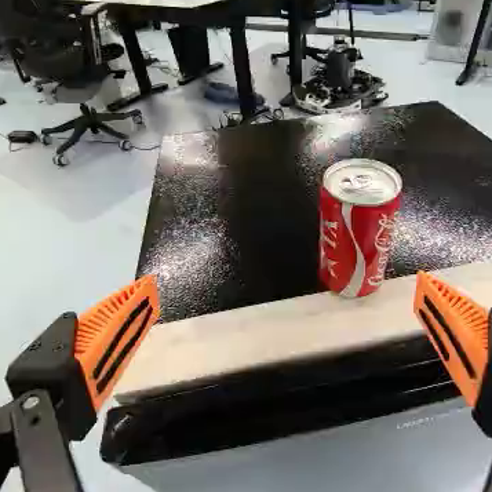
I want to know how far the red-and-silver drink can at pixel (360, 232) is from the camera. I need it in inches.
~8.9 in
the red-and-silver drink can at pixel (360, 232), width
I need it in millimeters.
~53 mm
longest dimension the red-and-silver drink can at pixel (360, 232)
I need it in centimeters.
~10.9 cm
